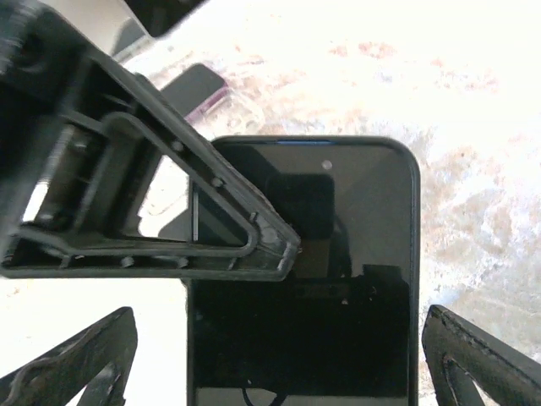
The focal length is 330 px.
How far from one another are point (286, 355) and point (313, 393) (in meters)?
0.016

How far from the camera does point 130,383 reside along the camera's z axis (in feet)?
0.810

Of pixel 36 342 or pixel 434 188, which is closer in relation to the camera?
pixel 434 188

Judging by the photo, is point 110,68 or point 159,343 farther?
point 159,343

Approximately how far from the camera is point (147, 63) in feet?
1.459

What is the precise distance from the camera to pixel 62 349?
6.8 cm

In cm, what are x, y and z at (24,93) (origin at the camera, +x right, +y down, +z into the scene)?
(-5.8, -2.6, 7.6)

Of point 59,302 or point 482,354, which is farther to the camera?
point 59,302

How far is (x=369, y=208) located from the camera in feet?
0.362

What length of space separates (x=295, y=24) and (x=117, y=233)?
38.6 centimetres

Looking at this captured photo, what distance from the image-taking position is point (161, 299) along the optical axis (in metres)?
0.275

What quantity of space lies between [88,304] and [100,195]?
0.791 feet

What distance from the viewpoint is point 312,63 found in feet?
1.204

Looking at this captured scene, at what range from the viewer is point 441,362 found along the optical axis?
8.4cm

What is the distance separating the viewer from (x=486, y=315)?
0.212 m

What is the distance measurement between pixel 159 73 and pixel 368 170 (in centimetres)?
39.8

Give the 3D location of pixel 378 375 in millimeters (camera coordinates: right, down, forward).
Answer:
(36, 59, 113)
